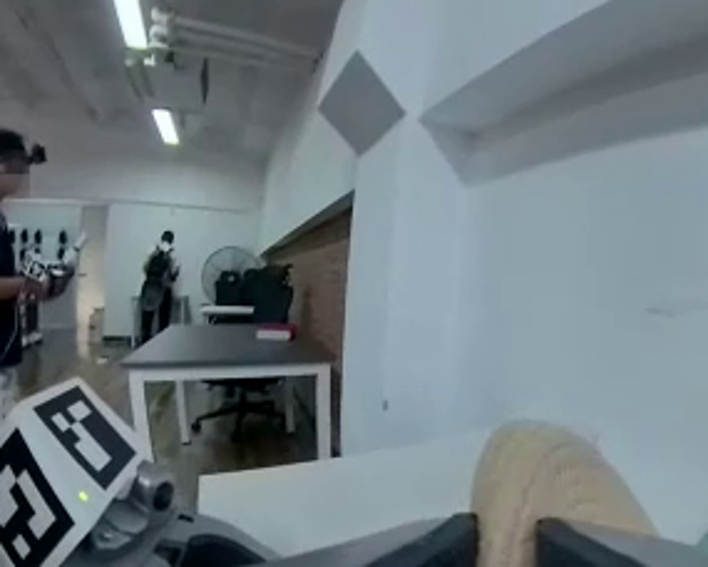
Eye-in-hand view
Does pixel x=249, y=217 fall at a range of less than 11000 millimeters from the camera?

Yes.

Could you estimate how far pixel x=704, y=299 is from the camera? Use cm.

35.8 centimeters.

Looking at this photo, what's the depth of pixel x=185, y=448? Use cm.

246.7 centimeters.

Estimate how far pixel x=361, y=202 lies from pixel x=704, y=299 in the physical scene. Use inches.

40.7 inches.

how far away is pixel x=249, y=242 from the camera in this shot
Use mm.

6434 millimeters.

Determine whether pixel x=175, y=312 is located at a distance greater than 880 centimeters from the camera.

No.

